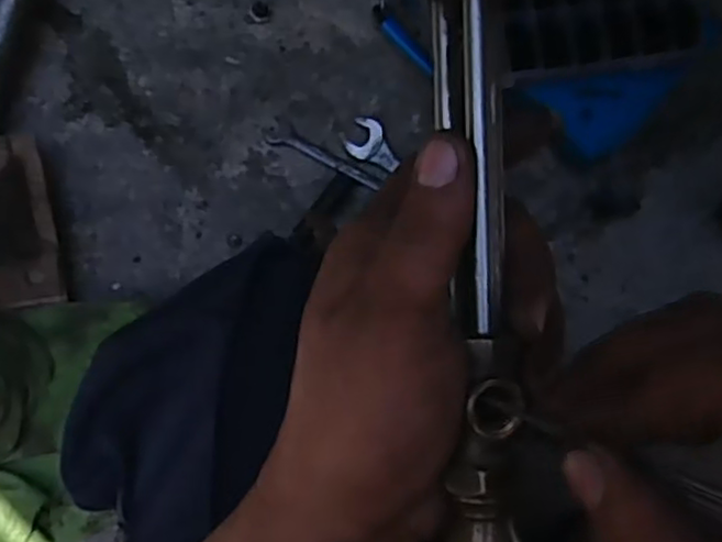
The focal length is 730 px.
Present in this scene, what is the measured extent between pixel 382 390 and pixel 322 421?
2.2 cm

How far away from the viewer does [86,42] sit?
2.082 ft

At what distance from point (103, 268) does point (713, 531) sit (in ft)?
1.810

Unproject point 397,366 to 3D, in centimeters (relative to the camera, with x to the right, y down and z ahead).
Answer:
(1.0, 2.6, 19.6)

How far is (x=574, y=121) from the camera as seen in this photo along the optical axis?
1.738ft

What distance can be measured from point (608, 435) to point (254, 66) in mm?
508

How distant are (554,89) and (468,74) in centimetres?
33.0

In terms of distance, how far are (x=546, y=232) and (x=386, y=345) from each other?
1.453 feet

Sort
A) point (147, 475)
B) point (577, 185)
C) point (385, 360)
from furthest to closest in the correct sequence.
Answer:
1. point (577, 185)
2. point (147, 475)
3. point (385, 360)

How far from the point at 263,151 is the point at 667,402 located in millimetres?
513

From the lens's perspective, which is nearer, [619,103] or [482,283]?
[482,283]

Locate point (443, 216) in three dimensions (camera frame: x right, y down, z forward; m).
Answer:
(0.024, -0.016, 0.207)

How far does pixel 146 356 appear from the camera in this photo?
312 millimetres

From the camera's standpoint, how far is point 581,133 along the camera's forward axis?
1.759 feet

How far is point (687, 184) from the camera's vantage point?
61.5 cm

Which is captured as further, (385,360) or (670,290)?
(670,290)

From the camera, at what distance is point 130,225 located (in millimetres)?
622

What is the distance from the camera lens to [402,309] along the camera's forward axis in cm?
19.9

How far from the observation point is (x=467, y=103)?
21.7cm

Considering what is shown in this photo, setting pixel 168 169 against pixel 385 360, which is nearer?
pixel 385 360

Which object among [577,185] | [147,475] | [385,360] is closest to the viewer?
[385,360]

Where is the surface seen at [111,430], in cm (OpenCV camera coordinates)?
(-10.7, 6.8, 32.3)

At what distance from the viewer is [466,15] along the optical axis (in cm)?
21.6
